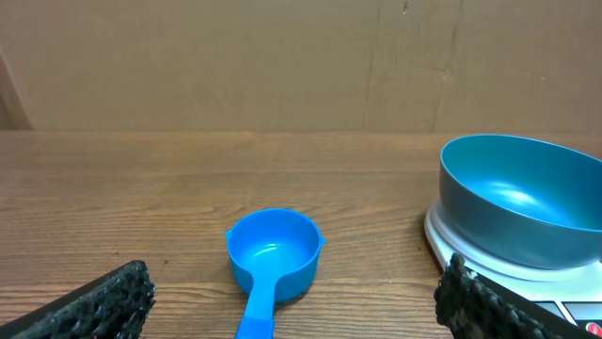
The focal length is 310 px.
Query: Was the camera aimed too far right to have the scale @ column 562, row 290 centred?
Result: no
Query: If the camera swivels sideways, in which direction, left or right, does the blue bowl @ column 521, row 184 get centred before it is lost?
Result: right
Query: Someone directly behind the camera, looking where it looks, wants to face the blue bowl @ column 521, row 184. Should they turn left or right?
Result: right
